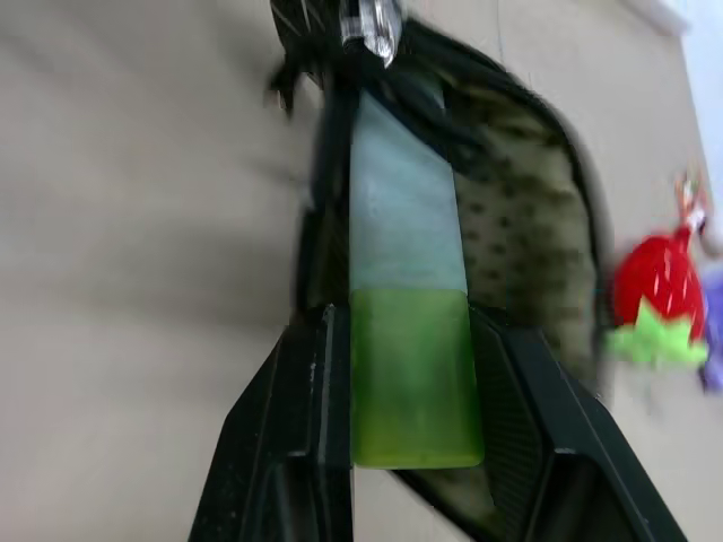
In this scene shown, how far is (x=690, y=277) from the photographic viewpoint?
337mm

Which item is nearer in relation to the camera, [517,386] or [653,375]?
[517,386]

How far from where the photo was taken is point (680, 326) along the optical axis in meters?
0.315

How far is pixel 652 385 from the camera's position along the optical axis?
1.210 feet

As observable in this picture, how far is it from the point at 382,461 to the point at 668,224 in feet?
1.640

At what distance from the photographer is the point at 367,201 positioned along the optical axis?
0.344 feet

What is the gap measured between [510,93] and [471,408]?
0.087 metres

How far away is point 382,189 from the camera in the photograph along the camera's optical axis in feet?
0.347

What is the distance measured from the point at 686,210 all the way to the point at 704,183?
108 millimetres

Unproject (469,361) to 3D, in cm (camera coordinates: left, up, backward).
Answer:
(-2.2, -1.8, -8.8)

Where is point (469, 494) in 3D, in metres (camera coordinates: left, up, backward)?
(-0.022, -0.043, -0.086)

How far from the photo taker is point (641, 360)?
0.334 metres

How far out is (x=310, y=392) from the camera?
0.066 m

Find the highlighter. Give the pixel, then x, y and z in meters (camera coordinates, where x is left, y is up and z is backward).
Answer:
(409,328), at (-0.011, -0.012, -0.091)

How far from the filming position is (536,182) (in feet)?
0.407

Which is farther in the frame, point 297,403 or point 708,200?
point 708,200

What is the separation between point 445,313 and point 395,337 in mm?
12

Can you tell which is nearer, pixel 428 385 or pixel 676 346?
pixel 428 385
